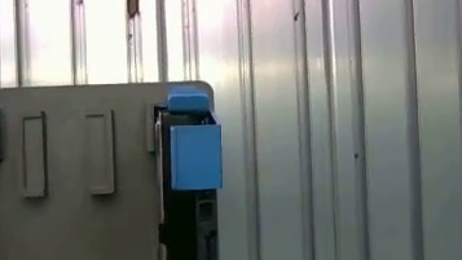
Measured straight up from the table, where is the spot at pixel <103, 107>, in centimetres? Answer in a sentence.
Its height is 1.7 centimeters.

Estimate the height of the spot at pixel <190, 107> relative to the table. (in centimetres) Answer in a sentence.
It's 16.5 centimeters up.

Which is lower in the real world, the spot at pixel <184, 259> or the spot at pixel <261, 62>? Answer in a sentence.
It's the spot at pixel <261, 62>.

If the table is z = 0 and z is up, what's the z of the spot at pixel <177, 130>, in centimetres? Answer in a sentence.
Its height is 16.1 centimeters.

